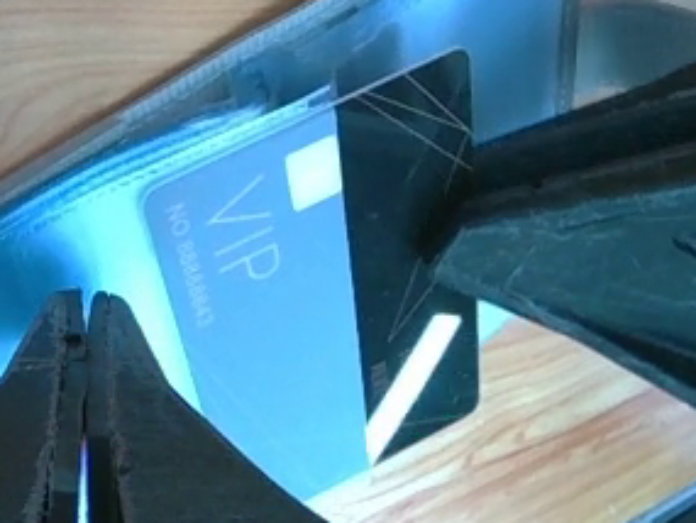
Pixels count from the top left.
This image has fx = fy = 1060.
> Does the surface at (x=577, y=167) or the surface at (x=101, y=94) sit farther from the camera? Format: JSON
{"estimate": "surface at (x=577, y=167)"}
> Tell me: the surface at (x=130, y=37) or the black credit card at (x=406, y=233), which is nearer the camera? Format: JSON
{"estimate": "surface at (x=130, y=37)"}
> Can you tell if the blue-grey card marked VIP at (x=247, y=301) is more than 0.1 m away from the camera? Format: JSON
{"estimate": true}
> Which is the more faraway one, the surface at (x=377, y=182) or the surface at (x=509, y=328)? Format: JSON
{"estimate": "surface at (x=509, y=328)"}
> How far into the scene is the surface at (x=208, y=340), counting from the camera? Use m. Roughly is fine. Format: JSON
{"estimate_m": 0.17}
> Can you estimate how far the black credit card at (x=406, y=233) is from the blue-grey card marked VIP at (x=247, y=301)? Use m. Roughly is fine. Format: JSON
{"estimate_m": 0.03}
> Depth estimate for the surface at (x=360, y=20), please. Use m. Roughly is fine. Format: JSON
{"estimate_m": 0.17}
> Determine the distance from the surface at (x=509, y=328) to the surface at (x=577, y=167). Use m. Roughly is fine. Format: JSON
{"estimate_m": 0.10}
